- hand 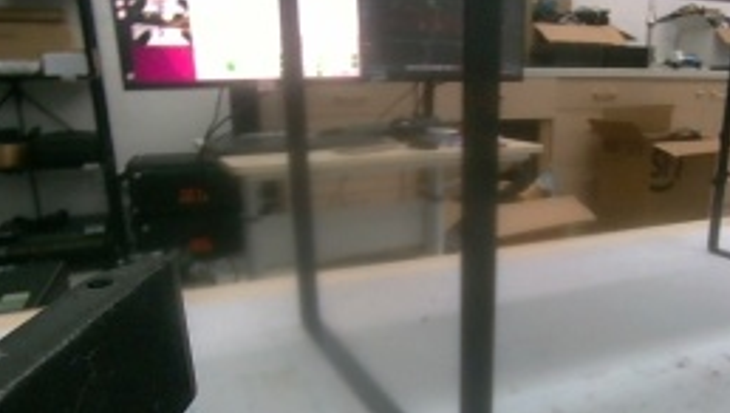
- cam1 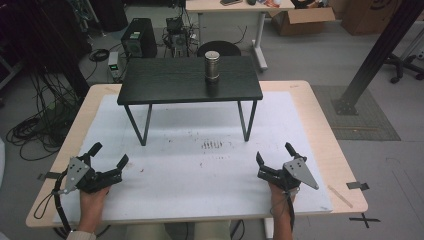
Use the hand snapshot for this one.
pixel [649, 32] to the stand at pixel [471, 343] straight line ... 368cm
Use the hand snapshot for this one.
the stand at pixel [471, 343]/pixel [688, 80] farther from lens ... pixel [688, 80]
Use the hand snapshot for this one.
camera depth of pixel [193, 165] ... 267cm
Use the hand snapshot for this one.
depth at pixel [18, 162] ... 268cm
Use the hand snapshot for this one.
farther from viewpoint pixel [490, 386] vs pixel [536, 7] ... pixel [536, 7]
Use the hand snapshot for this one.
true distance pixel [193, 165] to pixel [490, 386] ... 260cm
